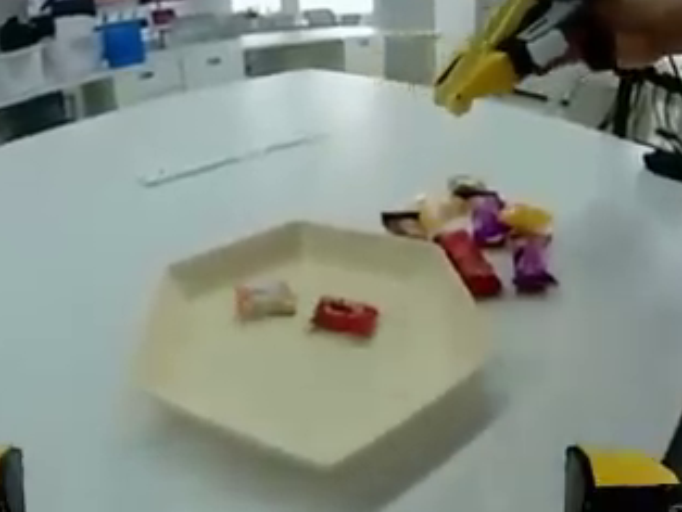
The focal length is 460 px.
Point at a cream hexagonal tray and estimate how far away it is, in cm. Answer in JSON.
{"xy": [302, 391], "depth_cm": 24.8}
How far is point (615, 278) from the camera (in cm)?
31.7
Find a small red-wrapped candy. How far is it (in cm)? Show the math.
Position in the image: (337, 315)
Opposite edges: (315, 310), (377, 323)
Apparent size = √((377 - 315)² + (323 - 310)²) = 63 px
Physical size ≈ 4.0 cm
Depth = focal length × physical size / apparent size = 460 × 4.0 / 63 = 29.2 cm
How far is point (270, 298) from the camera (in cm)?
31.1
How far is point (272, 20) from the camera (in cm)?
415.9
